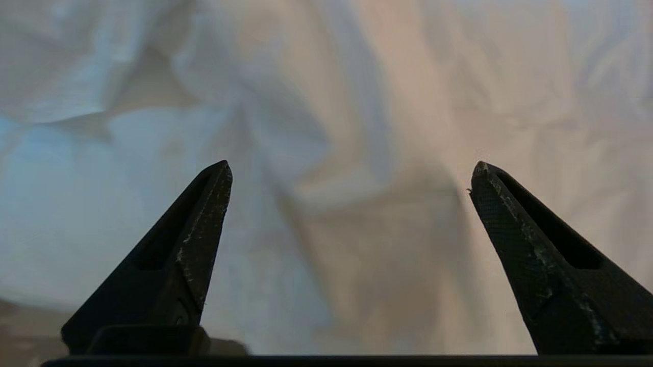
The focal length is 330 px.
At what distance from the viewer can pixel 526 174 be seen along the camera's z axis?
313 millimetres

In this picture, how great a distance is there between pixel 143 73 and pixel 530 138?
36.6cm

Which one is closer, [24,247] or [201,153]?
[201,153]

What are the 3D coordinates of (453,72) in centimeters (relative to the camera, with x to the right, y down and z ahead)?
(13.2, -11.7, 34.8)

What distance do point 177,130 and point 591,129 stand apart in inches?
15.86

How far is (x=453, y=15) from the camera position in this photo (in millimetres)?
364

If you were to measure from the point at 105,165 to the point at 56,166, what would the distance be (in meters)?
0.054

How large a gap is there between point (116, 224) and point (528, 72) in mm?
466

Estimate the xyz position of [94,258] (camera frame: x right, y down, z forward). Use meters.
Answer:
(-0.243, 0.078, 0.337)

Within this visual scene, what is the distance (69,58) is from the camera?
0.857 feet

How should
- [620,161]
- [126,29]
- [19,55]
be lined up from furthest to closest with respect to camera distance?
1. [620,161]
2. [19,55]
3. [126,29]

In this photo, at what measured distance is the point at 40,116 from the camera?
0.308m

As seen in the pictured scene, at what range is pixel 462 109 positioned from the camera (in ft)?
1.103

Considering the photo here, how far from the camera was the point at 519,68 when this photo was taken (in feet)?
1.163

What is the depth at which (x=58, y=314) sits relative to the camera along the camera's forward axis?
1.185ft

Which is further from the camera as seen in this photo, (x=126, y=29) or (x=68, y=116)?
(x=68, y=116)

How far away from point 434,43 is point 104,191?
15.20 inches

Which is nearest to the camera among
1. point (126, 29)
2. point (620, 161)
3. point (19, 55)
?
point (126, 29)

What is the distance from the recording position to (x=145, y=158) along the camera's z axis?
0.974ft

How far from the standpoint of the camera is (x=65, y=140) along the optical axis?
0.359 meters

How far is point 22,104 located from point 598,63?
1.929ft

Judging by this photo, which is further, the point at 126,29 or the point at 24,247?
the point at 24,247

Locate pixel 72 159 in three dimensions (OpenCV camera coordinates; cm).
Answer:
(-27.8, -2.6, 35.4)
